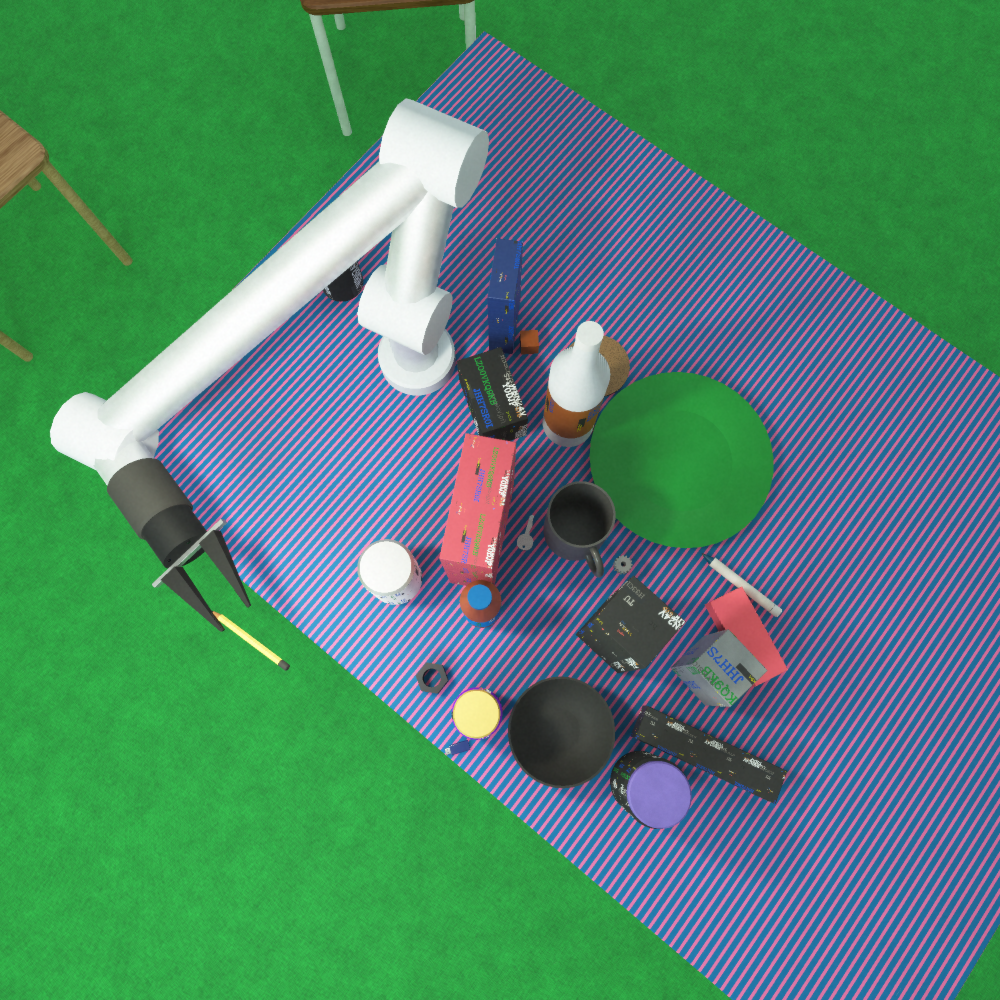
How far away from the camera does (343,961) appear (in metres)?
1.831

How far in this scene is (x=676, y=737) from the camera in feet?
3.402

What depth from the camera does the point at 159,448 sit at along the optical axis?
117.2 centimetres

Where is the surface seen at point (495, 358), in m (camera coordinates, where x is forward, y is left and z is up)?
(1.123, 0.006, 0.200)

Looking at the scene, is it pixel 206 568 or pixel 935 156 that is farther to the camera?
pixel 935 156

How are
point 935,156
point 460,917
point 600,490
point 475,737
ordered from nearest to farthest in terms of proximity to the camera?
point 475,737 → point 600,490 → point 460,917 → point 935,156

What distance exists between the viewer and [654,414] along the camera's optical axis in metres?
1.179

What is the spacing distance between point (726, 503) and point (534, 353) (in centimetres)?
36.2

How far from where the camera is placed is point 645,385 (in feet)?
3.870

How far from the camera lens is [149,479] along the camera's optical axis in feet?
3.236

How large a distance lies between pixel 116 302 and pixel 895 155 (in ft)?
7.515

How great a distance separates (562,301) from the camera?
1.228 meters

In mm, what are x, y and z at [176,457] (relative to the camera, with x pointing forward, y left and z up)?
(1169, 476, 63)

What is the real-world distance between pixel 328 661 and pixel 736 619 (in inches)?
47.52

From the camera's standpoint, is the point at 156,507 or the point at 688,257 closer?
the point at 156,507

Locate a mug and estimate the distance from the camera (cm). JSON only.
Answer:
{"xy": [579, 523], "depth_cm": 114.1}

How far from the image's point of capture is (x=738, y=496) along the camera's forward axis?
1.143 m

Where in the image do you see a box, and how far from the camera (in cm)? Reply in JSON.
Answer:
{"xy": [479, 510], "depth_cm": 93.3}

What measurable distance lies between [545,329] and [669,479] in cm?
29.8
